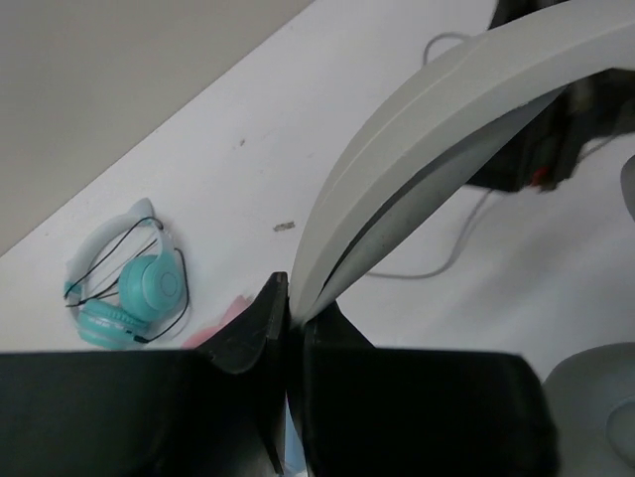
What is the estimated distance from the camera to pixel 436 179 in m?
0.09

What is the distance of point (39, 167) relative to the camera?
598 millimetres

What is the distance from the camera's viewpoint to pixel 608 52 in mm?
65

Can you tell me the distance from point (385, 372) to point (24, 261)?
31.39 inches

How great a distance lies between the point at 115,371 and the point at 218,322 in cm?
51.9

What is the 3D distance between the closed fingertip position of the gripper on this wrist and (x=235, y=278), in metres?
0.41

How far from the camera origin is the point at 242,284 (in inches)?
21.20

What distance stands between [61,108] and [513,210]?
2.076 feet

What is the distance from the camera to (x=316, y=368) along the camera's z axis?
0.03 meters

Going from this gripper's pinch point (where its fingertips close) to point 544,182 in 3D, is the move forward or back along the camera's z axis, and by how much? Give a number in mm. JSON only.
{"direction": "forward", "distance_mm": 80}

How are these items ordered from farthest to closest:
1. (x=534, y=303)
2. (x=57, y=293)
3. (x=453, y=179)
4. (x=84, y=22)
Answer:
(x=57, y=293) → (x=84, y=22) → (x=534, y=303) → (x=453, y=179)

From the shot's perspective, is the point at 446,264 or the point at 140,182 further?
the point at 140,182

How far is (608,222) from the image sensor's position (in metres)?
0.45

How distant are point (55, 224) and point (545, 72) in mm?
770

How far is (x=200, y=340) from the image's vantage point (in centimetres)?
48.7

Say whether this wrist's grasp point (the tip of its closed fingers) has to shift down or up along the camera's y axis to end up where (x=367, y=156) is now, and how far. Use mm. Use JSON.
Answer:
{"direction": "up", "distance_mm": 35}

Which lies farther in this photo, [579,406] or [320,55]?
[320,55]

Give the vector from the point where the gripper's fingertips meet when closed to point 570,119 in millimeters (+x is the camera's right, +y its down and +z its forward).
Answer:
(127, -75, 36)

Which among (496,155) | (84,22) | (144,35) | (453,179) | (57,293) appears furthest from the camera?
(57,293)

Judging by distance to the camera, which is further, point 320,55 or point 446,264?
point 320,55

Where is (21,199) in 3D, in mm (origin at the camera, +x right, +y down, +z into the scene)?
(-475, -69, 618)

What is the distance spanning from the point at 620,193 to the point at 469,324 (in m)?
0.24

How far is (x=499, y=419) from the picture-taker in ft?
0.10

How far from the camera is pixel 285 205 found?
562 mm

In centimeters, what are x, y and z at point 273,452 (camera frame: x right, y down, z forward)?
(-0.9, 4.3, 7.9)

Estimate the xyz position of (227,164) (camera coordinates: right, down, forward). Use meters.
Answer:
(-0.140, -0.121, 0.610)

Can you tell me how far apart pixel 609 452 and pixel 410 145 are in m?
0.15
